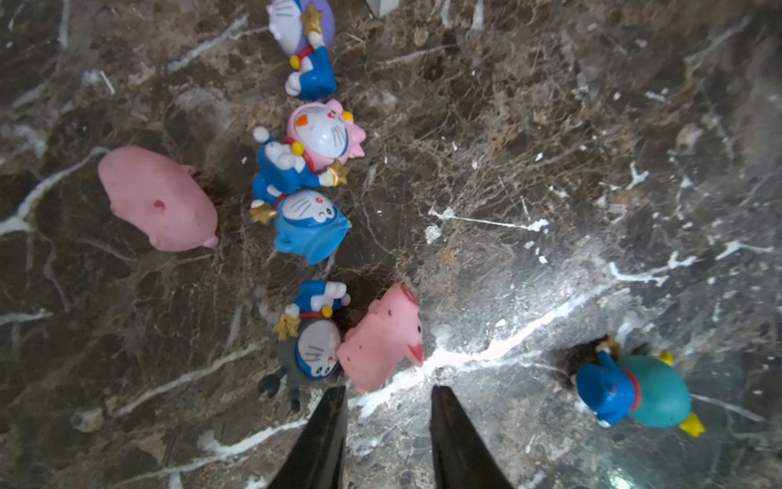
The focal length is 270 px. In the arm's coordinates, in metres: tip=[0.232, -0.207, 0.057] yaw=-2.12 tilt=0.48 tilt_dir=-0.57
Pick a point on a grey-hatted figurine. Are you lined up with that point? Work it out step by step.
Grey-hatted figurine: at (315, 347)
Where the gripper would land: (388, 371)
Gap right in the image ~ -0.031 m
Gap up in the image ~ 0.009 m
Image right, in the arm's axes = (cos(yaw), sin(yaw)) = (cos(-2.12), sin(-2.12)) = (-0.522, -0.853)
Image up, in the arm's axes = (-sin(yaw), cos(yaw)) = (0.853, -0.522)
Move = gap right * image right + gap up * image up = -0.031 * (-0.522, -0.853) + 0.009 * (0.853, -0.522) = (0.024, 0.022) m
New position = tip + move = (0.232, -0.207) + (0.024, 0.022) = (0.256, -0.185) m
Length of the move = sqrt(0.024**2 + 0.022**2) = 0.033 m
Lined up (within 0.02 m)? 0.033 >= 0.02, so no
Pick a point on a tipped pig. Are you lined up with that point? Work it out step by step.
Tipped pig: at (385, 334)
Where the gripper would land: (388, 371)
Gap right in the image ~ 0.000 m
Gap up in the image ~ 0.015 m
Image right, in the arm's axes = (cos(yaw), sin(yaw)) = (cos(-2.12), sin(-2.12)) = (-0.522, -0.853)
Image up, in the arm's axes = (-sin(yaw), cos(yaw)) = (0.853, -0.522)
Move = gap right * image right + gap up * image up = 0.000 * (-0.522, -0.853) + 0.015 * (0.853, -0.522) = (0.013, -0.008) m
New position = tip + move = (0.232, -0.207) + (0.013, -0.008) = (0.245, -0.215) m
Length of the move = sqrt(0.013**2 + (-0.008)**2) = 0.015 m
Lined up (within 0.02 m)? 0.015 < 0.02, so yes
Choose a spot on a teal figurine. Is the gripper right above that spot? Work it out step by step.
Teal figurine: at (634, 391)
Where the gripper would land: (388, 371)
Gap right in the image ~ 0.112 m
Gap up in the image ~ -0.013 m
Image right, in the arm's axes = (cos(yaw), sin(yaw)) = (cos(-2.12), sin(-2.12)) = (-0.522, -0.853)
Image up, in the arm's axes = (-sin(yaw), cos(yaw)) = (0.853, -0.522)
Move = gap right * image right + gap up * image up = 0.112 * (-0.522, -0.853) + (-0.013) * (0.853, -0.522) = (-0.070, -0.089) m
New position = tip + move = (0.232, -0.207) + (-0.070, -0.089) = (0.162, -0.296) m
Length of the move = sqrt((-0.070)**2 + (-0.089)**2) = 0.113 m
Lined up (within 0.02 m)? 0.113 >= 0.02, so no
